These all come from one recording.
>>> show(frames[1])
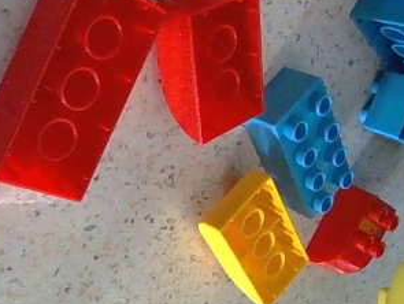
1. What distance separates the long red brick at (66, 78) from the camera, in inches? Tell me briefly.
Depth: 5.7 inches.
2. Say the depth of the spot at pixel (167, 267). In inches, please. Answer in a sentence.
It's 9.3 inches away.
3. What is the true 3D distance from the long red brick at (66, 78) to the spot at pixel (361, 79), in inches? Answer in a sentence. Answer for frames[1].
That's roughly 7.3 inches.
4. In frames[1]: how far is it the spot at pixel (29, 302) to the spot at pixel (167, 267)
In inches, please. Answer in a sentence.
The distance is about 2.5 inches.
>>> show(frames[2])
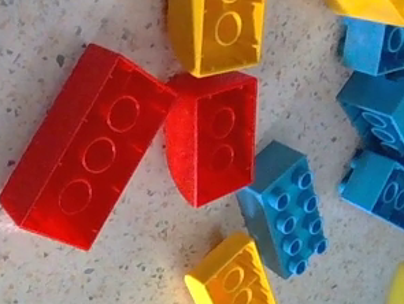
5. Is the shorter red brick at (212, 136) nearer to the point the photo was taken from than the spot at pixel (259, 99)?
yep
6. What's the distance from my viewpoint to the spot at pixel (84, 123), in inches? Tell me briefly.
Roughly 6.6 inches from the viewpoint.
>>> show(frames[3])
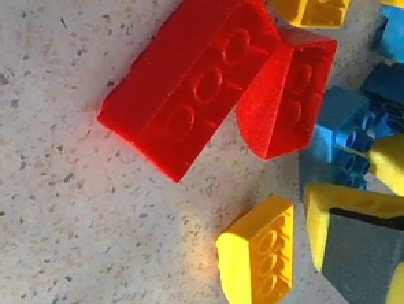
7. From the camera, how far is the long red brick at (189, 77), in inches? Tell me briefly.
Approximately 6.6 inches.
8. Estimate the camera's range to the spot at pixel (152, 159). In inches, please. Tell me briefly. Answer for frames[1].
Close to 8.2 inches.
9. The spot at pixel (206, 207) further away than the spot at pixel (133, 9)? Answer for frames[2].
yep
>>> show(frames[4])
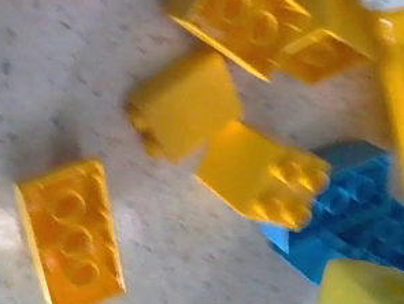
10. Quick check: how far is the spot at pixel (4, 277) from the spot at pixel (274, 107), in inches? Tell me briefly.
Looks like 5.6 inches.
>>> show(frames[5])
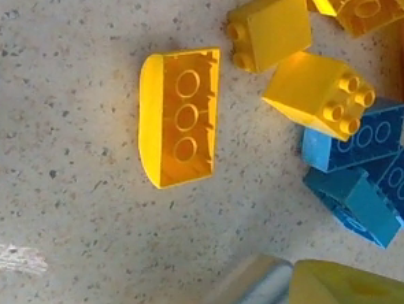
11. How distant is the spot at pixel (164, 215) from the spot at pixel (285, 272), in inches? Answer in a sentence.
I'd say 3.5 inches.
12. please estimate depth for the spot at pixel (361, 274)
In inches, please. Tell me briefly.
3.6 inches or so.
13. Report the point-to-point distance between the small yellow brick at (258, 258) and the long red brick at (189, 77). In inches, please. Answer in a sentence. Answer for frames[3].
They're about 4.6 inches apart.
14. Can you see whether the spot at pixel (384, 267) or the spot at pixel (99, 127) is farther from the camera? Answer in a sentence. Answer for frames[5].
I'd go with the spot at pixel (384, 267).
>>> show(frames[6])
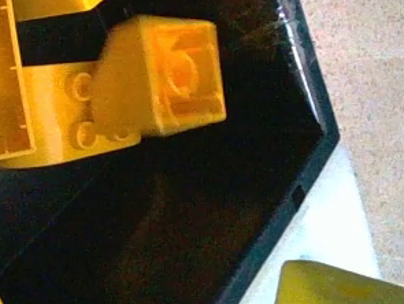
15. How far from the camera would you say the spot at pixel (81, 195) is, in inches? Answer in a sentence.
It's about 7.9 inches away.
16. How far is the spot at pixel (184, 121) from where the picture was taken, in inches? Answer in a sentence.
That's 6.1 inches.
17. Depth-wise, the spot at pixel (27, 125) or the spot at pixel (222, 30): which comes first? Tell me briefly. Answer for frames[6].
The spot at pixel (27, 125).
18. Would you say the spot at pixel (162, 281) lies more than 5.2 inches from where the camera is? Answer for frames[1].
yep
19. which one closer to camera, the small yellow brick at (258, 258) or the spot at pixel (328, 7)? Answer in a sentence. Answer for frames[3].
That's the spot at pixel (328, 7).
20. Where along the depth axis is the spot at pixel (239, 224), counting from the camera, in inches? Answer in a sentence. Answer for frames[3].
That's 10.1 inches.
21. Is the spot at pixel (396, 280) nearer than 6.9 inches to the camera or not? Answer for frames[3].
yep
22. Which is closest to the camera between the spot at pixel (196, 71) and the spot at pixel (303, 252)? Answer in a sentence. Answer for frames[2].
The nearer one is the spot at pixel (196, 71).
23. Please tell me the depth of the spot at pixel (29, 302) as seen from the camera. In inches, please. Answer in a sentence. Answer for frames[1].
I'd say 7.5 inches.
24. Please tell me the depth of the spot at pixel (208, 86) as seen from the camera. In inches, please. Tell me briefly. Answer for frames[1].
Roughly 7.2 inches from the viewpoint.
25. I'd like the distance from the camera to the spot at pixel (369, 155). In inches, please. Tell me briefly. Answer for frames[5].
About 13.2 inches.
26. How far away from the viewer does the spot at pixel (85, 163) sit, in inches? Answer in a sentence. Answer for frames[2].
It's roughly 6.9 inches from the lens.
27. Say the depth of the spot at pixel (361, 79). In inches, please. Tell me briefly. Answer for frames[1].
Close to 11.2 inches.
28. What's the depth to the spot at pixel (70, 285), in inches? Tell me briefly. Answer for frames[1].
Around 8.0 inches.
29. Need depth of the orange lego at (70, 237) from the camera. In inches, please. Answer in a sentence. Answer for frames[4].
The orange lego at (70, 237) sits about 7.9 inches away.
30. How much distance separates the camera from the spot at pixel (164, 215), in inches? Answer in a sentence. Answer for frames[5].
That's 11.3 inches.
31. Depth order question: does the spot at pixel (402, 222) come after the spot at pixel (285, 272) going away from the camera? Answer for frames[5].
yep
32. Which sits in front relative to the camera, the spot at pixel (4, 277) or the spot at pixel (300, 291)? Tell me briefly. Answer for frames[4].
Closer: the spot at pixel (4, 277)
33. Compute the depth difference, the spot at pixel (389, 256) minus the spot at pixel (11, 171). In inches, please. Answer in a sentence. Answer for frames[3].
The spot at pixel (389, 256) is farther by 2.9 inches.
